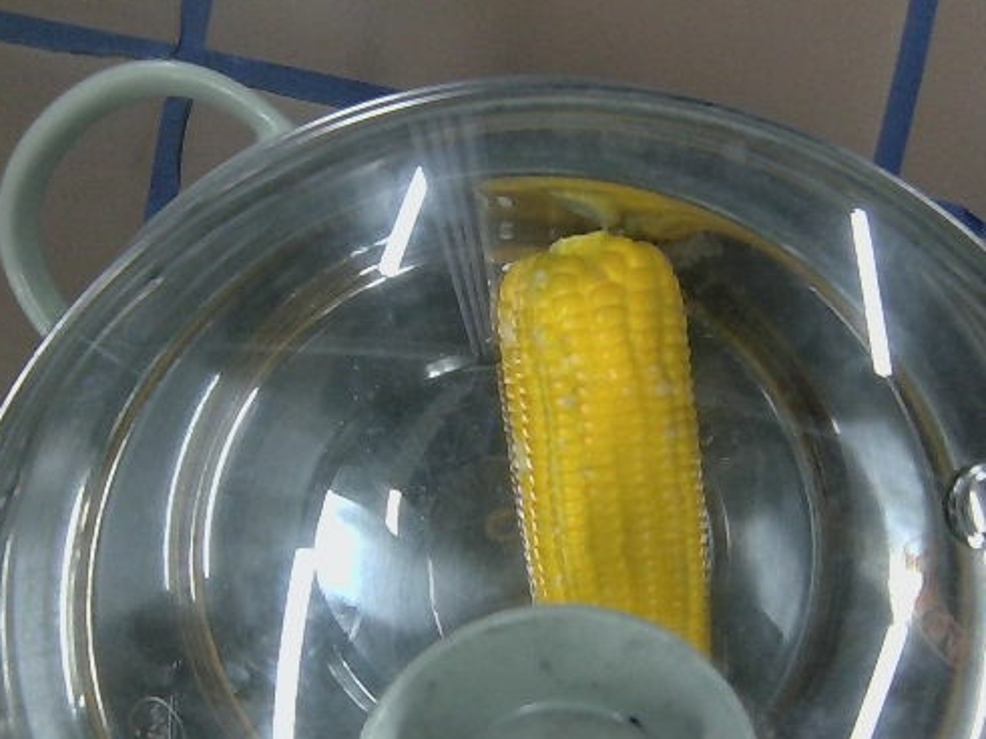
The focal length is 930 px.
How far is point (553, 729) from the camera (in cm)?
13.5
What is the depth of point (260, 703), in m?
0.26
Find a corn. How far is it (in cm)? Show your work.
Position in the image: (597, 382)
Edge pixels: (510, 458), (698, 435)
Apparent span = sqrt((698 - 510)^2 + (458 - 435)^2) = 189 px
Actual span ≈ 5.0 cm
Distance = focal length * actual span / apparent span = 930 * 5.0 / 189 = 24.6 cm
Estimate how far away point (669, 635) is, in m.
0.15
